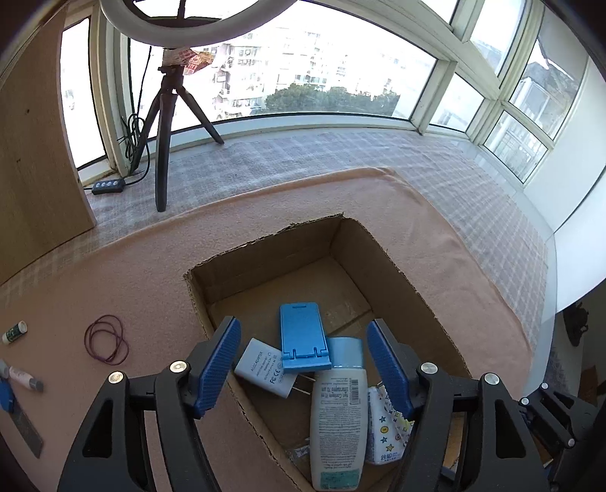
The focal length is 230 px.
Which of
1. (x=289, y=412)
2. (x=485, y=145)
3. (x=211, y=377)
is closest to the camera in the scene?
(x=211, y=377)

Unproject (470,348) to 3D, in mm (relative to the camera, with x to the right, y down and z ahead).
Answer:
(226, 123, 241)

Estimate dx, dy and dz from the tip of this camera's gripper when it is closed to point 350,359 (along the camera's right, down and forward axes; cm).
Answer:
(3.9, 5.0, 4.9)

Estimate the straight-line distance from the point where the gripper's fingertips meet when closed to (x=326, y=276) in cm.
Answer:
12.8

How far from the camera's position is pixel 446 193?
0.462 metres

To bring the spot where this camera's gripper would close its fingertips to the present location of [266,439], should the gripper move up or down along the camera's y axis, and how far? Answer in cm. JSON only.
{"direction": "down", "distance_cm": 8.5}

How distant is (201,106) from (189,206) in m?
0.235

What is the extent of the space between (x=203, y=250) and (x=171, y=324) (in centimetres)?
9.2

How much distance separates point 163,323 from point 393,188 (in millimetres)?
417

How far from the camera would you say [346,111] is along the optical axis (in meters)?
0.543

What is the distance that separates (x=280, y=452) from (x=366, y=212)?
32.2 cm

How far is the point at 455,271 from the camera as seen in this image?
313 millimetres

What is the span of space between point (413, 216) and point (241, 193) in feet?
0.923

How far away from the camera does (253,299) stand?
225 millimetres

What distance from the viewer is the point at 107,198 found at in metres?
0.263

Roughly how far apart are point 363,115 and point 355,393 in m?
0.690

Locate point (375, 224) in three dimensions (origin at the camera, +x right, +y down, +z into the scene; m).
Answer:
(0.104, -0.049, 0.330)

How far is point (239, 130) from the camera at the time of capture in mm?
401

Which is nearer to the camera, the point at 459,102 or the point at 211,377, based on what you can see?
the point at 211,377

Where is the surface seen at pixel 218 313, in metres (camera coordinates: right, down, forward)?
(-0.082, 0.053, 0.207)

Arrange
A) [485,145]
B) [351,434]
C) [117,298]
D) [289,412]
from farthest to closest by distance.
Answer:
1. [485,145]
2. [117,298]
3. [289,412]
4. [351,434]

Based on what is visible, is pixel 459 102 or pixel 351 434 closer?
pixel 351 434

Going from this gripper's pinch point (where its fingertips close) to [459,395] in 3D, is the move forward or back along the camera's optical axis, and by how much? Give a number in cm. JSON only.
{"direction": "back", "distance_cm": 7.2}

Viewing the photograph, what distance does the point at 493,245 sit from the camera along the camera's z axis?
15.78 inches

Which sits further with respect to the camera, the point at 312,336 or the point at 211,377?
the point at 312,336

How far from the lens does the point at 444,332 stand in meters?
0.176

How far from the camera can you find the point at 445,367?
0.583 feet
